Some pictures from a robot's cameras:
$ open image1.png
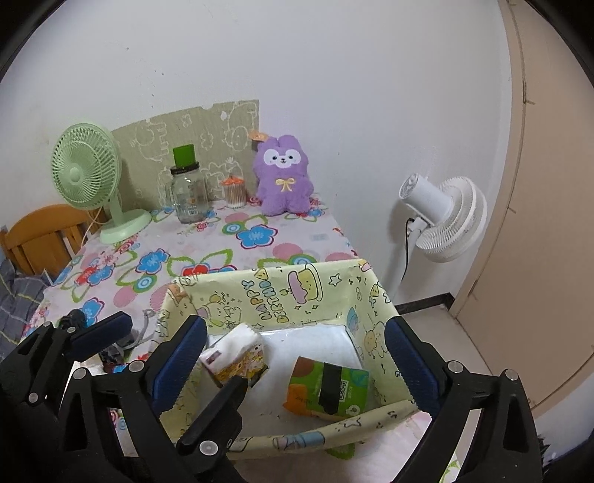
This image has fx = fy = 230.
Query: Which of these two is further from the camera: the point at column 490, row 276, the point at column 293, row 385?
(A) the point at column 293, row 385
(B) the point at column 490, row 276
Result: B
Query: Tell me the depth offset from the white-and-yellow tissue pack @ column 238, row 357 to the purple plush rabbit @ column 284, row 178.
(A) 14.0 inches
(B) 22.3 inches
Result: A
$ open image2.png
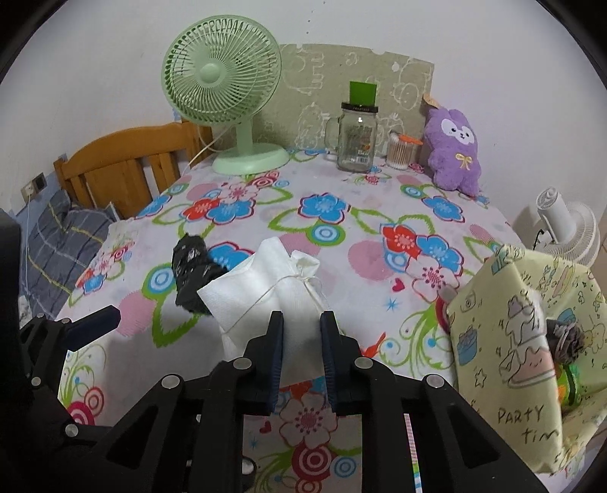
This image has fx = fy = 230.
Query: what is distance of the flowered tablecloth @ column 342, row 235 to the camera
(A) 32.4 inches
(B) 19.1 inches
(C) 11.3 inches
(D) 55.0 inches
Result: C
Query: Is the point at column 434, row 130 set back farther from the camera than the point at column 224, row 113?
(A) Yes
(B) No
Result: A
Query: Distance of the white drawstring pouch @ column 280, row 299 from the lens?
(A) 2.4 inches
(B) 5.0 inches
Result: B
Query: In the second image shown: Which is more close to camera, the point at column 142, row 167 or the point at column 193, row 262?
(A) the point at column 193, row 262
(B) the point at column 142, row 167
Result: A
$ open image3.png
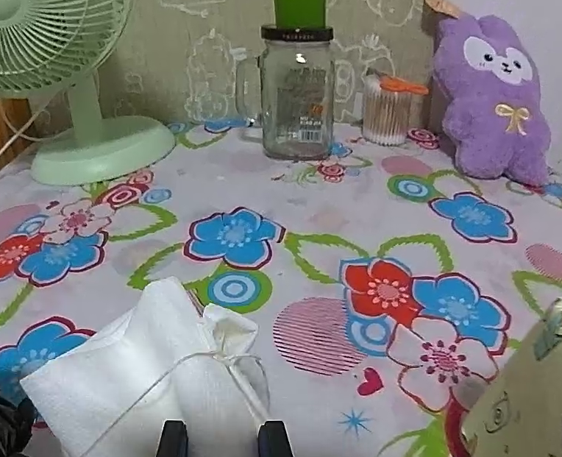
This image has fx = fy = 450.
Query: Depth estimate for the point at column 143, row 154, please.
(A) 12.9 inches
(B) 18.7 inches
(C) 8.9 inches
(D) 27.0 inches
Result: B
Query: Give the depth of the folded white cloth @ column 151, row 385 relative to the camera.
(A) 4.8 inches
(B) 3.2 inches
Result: A
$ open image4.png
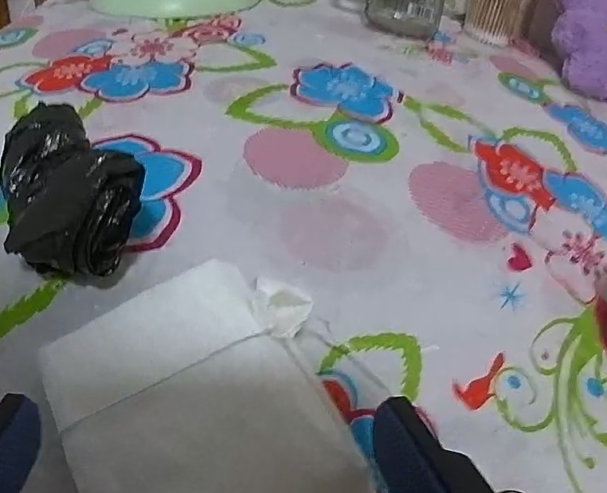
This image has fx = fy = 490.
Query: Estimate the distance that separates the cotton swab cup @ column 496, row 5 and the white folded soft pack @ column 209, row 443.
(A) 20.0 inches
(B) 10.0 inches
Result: A
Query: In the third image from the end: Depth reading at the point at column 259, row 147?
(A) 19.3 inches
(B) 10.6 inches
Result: A
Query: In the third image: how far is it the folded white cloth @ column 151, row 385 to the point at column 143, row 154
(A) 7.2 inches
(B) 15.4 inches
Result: B
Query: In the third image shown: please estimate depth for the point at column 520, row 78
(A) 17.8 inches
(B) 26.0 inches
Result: A
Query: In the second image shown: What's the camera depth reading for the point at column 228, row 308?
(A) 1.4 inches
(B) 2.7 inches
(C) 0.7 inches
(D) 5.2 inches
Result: D
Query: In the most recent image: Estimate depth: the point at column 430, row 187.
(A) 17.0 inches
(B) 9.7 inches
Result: B
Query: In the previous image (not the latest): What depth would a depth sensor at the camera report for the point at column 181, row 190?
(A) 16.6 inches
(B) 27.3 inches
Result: A
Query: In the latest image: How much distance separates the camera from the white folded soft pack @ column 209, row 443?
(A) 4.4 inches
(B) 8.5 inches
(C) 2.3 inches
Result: A
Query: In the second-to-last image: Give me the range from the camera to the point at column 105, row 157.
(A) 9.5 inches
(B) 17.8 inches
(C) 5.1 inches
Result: B
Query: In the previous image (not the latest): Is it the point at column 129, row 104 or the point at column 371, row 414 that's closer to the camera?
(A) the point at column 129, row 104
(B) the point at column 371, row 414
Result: B
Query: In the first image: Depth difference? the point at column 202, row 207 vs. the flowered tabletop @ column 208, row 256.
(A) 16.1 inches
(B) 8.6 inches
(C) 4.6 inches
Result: C
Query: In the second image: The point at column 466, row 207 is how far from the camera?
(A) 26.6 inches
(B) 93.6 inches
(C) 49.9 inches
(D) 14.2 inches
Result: D
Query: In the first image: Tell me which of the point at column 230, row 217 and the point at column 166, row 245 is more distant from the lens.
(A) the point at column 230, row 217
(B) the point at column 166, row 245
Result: A
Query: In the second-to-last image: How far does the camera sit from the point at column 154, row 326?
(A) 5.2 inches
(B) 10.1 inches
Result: A
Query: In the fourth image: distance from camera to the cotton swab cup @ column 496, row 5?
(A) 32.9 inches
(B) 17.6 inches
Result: B
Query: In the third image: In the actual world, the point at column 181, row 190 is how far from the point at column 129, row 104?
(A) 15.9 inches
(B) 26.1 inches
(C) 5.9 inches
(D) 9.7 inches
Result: D
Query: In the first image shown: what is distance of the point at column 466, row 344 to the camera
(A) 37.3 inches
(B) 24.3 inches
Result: A
